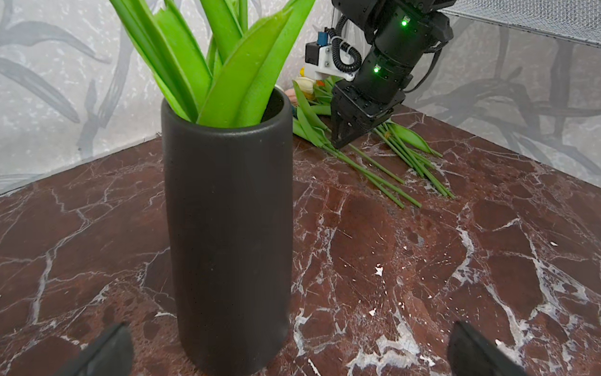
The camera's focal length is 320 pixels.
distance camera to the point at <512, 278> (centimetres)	38.2
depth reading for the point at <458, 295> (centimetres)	35.9
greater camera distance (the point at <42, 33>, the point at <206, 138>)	point at <42, 33>
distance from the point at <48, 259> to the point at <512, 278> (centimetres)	51.3
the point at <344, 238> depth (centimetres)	40.2
